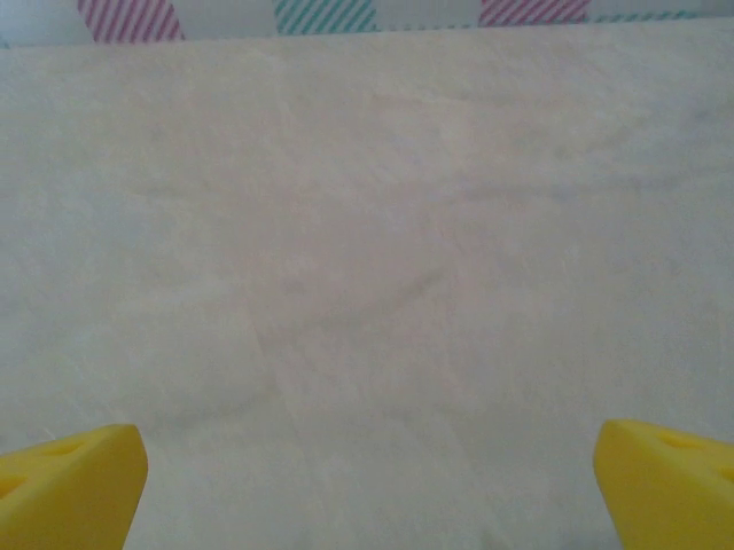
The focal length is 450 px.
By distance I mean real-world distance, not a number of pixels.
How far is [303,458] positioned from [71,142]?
281 millimetres

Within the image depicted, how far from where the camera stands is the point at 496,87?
313mm

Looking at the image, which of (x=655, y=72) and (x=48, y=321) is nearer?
(x=48, y=321)

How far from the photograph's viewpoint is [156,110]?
1.079 feet

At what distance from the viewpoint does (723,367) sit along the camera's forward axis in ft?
0.62

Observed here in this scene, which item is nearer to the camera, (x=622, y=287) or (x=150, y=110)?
(x=622, y=287)

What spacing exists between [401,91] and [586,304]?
19.7 centimetres

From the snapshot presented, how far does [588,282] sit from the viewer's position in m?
0.22

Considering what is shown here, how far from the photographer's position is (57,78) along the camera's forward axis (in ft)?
1.21

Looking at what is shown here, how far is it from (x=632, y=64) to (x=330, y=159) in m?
0.23

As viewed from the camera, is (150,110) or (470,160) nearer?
(470,160)

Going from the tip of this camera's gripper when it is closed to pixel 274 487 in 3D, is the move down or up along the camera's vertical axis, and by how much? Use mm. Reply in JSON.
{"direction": "down", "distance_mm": 47}

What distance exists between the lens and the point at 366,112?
1.010 feet

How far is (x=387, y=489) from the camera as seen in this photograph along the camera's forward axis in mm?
171

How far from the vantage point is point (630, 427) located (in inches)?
3.27

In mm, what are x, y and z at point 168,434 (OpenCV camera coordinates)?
(-82, 67, 190)

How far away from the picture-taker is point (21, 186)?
29.2 centimetres

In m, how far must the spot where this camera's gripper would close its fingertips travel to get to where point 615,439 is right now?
0.05

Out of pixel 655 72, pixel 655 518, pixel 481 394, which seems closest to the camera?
pixel 655 518

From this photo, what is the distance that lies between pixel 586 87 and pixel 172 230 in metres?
0.29

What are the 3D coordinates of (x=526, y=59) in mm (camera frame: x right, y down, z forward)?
(122, -161, 331)

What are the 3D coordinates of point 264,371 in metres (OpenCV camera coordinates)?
(-0.044, 0.043, 0.203)

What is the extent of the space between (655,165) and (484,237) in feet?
0.38

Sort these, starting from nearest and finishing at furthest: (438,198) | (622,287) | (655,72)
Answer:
(622,287)
(438,198)
(655,72)

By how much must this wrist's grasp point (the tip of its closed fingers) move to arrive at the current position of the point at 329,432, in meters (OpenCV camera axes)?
(-0.015, 0.029, 0.092)

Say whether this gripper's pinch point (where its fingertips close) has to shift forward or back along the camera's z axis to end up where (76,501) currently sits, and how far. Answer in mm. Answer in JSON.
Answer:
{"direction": "back", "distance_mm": 20}

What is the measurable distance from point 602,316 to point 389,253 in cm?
10.5
